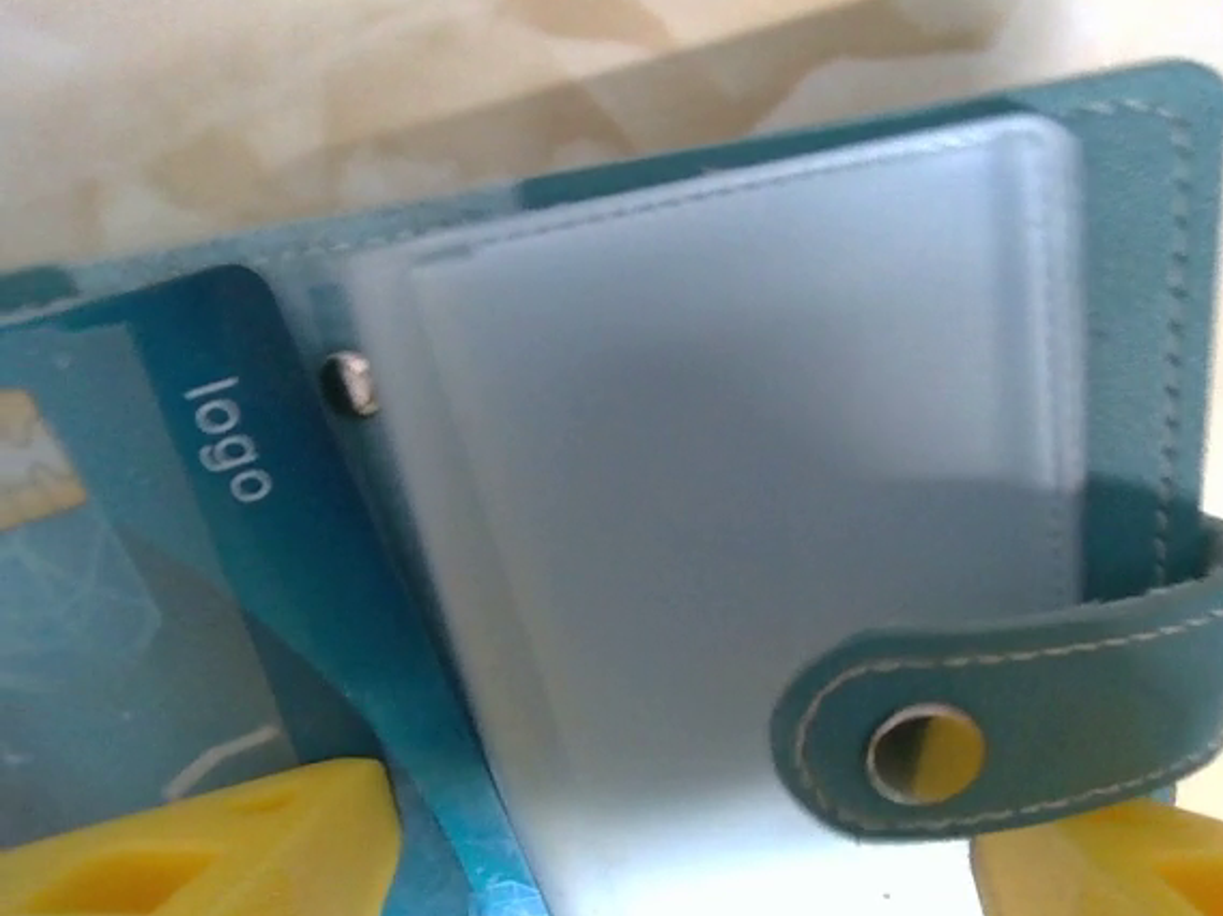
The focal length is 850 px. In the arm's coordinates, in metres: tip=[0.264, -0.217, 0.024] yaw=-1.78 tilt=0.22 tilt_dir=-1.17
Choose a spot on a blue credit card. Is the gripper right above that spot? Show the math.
Blue credit card: at (205, 530)
Spot straight below the gripper: (681, 804)
Gap right in the picture ~ -0.043 m
Gap up in the picture ~ 0.036 m
Picture right, in the arm's axes = (cos(yaw), sin(yaw)) = (cos(-1.78), sin(-1.78)) = (-0.208, -0.978)
Picture up, in the arm's axes = (-sin(yaw), cos(yaw)) = (0.978, -0.208)
Move = gap right * picture right + gap up * picture up = -0.043 * (-0.208, -0.978) + 0.036 * (0.978, -0.208) = (0.044, 0.035) m
Target = tip + move = (0.264, -0.217) + (0.044, 0.035) = (0.308, -0.182) m
Distance to move = sqrt(0.044**2 + 0.035**2) = 0.056 m
Lined up (within 0.02 m)? 0.056 >= 0.02, so no
